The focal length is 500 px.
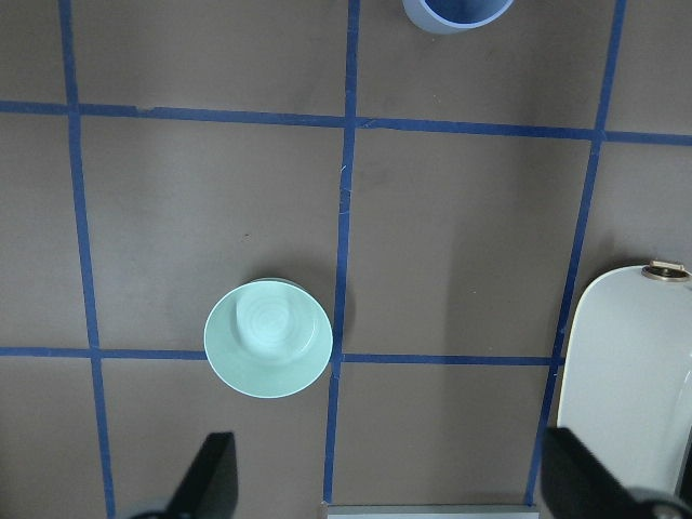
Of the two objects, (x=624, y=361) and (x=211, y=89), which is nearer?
(x=211, y=89)

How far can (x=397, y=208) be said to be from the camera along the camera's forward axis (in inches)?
19.16

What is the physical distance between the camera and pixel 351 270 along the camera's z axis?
0.502 metres

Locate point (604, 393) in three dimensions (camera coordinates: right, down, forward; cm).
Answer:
(28.1, 14.4, 54.5)

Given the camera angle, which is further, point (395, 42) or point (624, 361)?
point (624, 361)

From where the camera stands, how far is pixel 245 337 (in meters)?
0.511

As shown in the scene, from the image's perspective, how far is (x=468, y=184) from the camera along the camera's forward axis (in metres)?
0.484

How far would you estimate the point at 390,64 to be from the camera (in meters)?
0.449

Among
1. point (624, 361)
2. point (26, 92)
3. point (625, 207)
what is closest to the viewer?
point (26, 92)

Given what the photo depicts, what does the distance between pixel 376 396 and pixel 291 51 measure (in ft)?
1.167

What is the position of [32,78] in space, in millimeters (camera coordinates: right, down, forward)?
(-275, -160, 436)

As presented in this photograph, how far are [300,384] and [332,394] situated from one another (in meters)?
0.064

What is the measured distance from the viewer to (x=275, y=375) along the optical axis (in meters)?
0.505

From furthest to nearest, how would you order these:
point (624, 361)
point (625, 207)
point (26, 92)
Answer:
point (624, 361), point (625, 207), point (26, 92)

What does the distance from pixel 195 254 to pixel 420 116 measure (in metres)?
0.251

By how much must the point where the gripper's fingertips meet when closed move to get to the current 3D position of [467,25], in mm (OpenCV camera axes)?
(71, -221, 186)

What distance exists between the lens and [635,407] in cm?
55.2

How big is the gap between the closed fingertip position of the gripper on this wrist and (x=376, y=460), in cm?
44.0

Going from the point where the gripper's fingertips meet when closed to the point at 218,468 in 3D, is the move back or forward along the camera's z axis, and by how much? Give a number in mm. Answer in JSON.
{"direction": "back", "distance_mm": 34}

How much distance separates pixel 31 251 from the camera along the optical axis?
18.79 inches

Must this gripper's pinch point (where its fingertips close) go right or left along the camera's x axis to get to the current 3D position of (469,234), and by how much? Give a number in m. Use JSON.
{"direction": "right", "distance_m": 0.109}

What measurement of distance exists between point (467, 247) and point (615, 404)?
0.821 ft

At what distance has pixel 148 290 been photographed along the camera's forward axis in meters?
0.495

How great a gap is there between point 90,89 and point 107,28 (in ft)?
0.176

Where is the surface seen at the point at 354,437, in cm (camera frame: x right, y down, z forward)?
(0.8, 19.6, 55.6)

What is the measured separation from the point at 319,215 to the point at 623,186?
0.986ft
